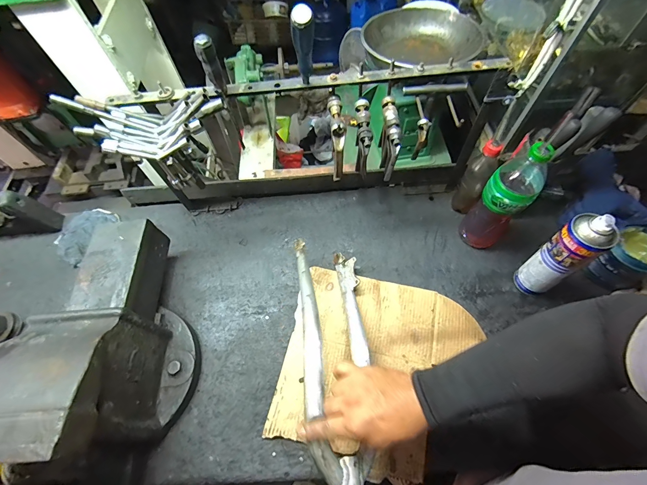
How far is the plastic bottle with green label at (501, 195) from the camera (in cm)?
58.0
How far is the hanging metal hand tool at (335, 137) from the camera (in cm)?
54.3
